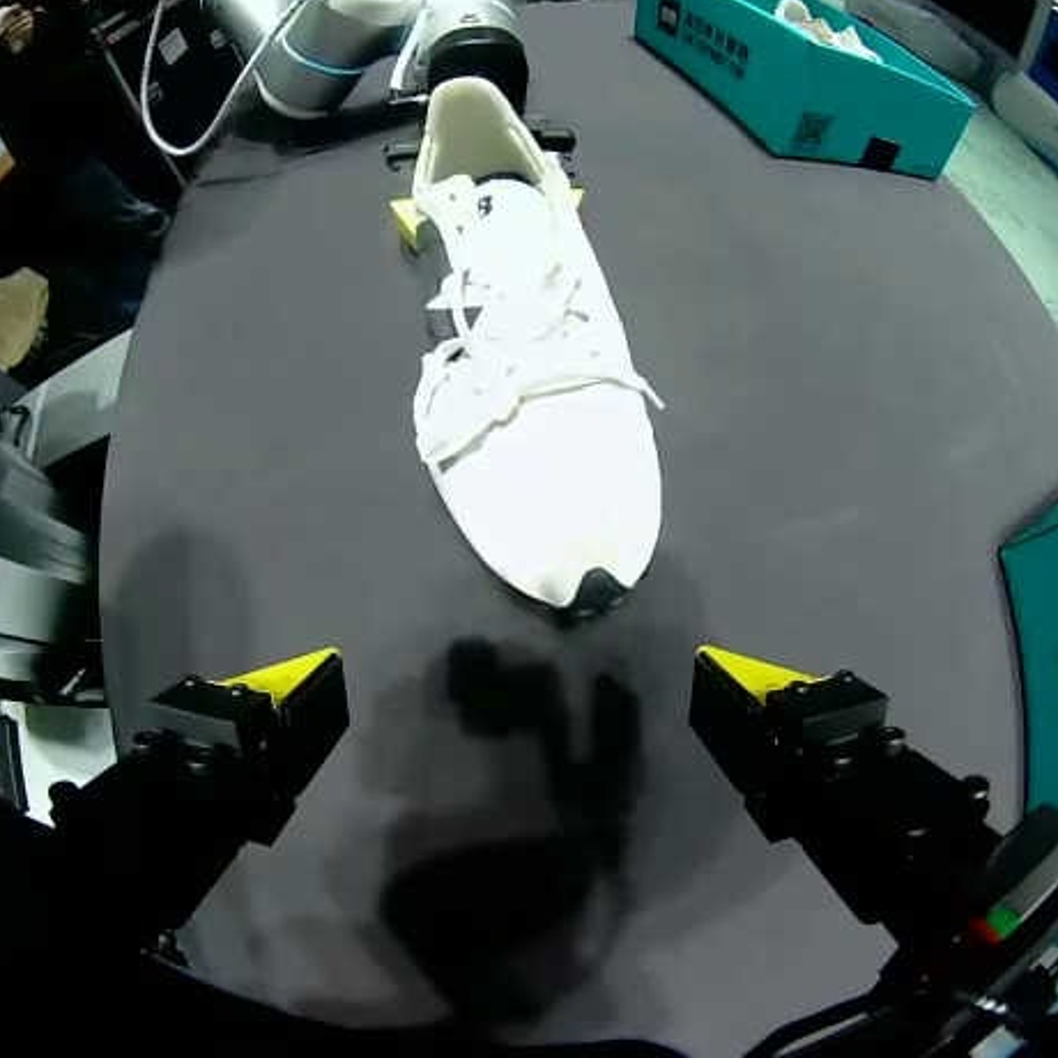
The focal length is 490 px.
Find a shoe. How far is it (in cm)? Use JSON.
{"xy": [537, 447], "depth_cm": 19.1}
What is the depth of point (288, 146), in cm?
40.1
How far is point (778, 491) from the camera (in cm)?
24.0
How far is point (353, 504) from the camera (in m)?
0.253
